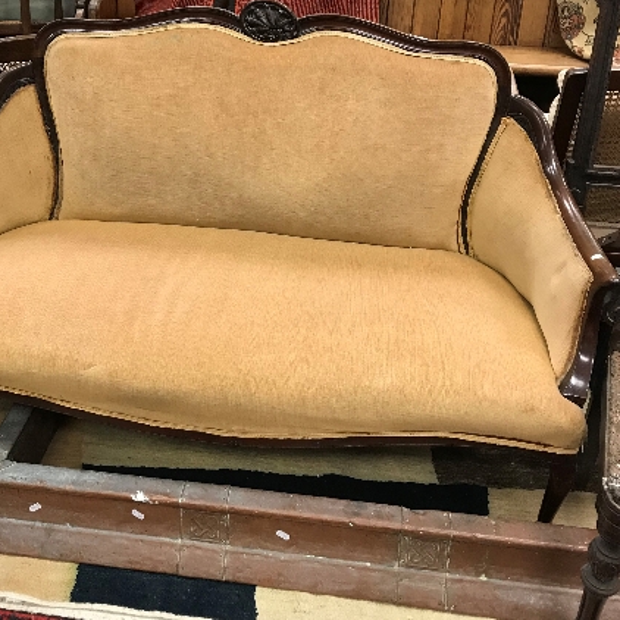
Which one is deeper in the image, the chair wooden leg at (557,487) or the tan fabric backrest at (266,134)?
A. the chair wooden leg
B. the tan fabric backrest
B. the tan fabric backrest
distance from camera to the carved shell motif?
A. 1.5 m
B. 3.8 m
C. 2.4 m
C. 2.4 m
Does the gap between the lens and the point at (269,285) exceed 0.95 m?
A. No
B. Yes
B. Yes
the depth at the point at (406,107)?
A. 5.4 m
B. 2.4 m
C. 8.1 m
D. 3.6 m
B. 2.4 m
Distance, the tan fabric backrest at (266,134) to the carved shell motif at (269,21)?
0.2 m.
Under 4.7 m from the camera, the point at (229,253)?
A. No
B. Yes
B. Yes
